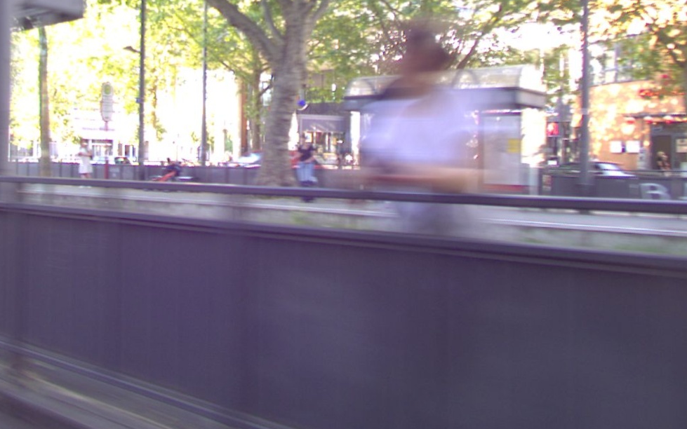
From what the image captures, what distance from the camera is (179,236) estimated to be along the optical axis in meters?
11.3

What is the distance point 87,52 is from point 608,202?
4230 centimetres

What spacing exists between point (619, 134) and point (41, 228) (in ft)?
156

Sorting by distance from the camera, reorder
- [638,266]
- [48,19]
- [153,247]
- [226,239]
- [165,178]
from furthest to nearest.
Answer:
1. [226,239]
2. [153,247]
3. [638,266]
4. [48,19]
5. [165,178]

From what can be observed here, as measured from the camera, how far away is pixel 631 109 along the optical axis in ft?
170

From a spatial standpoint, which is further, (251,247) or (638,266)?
(251,247)

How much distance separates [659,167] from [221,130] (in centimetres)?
3552

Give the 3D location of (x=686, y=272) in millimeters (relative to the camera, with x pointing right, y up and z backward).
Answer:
(3964, -618, -9294)

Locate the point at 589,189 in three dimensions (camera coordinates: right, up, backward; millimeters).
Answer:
(615, 69, -1948)

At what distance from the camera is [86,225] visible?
12.4 metres

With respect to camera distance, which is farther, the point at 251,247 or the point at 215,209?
the point at 215,209

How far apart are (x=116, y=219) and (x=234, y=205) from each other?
252 centimetres

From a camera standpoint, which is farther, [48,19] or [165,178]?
[48,19]

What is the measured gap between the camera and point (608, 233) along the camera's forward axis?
11.2 meters

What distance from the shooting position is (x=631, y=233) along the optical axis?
36.6 ft

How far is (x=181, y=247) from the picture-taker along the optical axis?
390 inches

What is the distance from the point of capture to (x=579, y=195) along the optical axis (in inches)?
74.9

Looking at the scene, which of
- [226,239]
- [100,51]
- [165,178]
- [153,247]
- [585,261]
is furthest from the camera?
[100,51]

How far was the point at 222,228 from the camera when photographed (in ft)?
42.4

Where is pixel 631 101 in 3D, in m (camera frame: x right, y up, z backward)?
(19.26, 7.63, -51.66)

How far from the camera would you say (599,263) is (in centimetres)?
989

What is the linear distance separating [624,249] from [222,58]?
108 ft

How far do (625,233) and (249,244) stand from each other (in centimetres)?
546
